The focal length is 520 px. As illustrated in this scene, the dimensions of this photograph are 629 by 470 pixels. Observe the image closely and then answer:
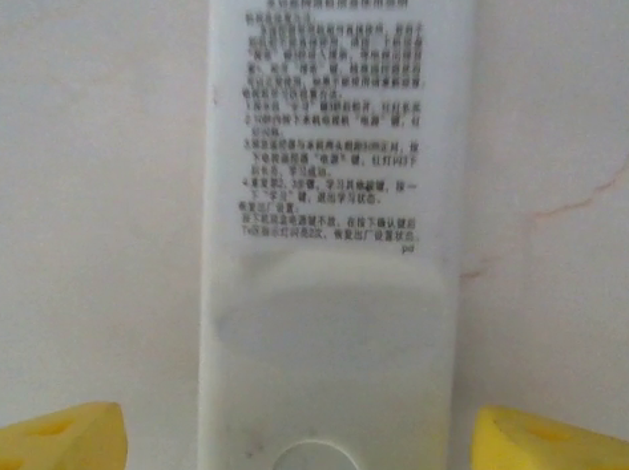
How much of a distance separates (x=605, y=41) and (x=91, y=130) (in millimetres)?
111

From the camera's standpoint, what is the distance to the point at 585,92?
0.356 feet

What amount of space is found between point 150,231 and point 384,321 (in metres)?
0.057

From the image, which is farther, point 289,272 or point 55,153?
point 55,153

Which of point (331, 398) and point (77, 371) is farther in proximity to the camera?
point (77, 371)

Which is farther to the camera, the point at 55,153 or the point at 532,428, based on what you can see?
the point at 55,153

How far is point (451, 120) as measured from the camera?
9.4 cm

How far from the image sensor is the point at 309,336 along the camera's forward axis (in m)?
0.098

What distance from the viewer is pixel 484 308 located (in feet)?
0.369

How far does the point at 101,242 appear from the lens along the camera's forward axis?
11.8 centimetres

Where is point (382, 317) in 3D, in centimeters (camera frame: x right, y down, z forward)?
(1.2, 1.5, 9.7)

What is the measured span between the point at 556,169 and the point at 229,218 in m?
0.068

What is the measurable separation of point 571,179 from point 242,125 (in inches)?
2.68

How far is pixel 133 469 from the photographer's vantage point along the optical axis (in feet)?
0.396

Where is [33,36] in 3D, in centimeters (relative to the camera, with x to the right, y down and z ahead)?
(-6.4, -4.6, 11.7)

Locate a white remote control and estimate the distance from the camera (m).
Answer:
[327, 190], 0.096 m

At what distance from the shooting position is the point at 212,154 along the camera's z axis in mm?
99

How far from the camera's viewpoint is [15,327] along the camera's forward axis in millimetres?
121
